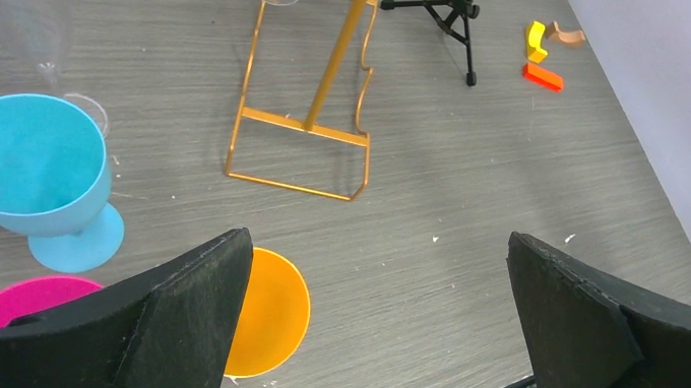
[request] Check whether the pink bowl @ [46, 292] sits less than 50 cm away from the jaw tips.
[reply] yes
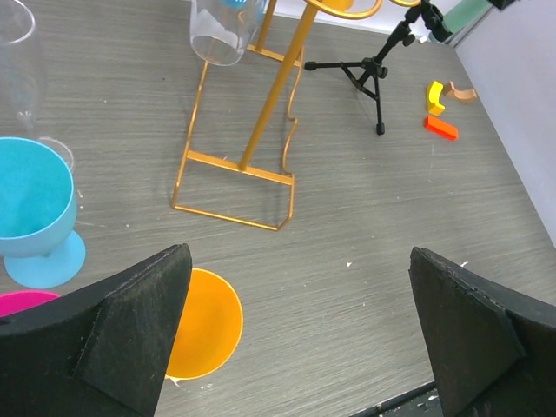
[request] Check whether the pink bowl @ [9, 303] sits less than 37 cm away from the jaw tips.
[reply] yes
